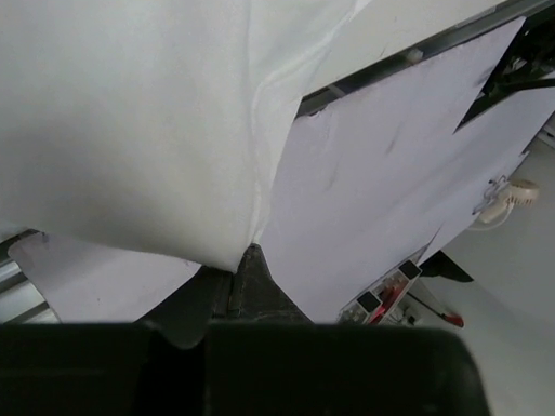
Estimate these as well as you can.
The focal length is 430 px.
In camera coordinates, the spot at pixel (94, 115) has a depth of 14 cm.
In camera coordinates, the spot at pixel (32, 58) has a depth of 12 cm.
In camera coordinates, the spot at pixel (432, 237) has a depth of 79 cm.
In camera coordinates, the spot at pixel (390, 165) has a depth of 37 cm.
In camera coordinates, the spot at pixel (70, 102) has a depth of 13 cm.
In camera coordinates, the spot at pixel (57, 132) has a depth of 14 cm.
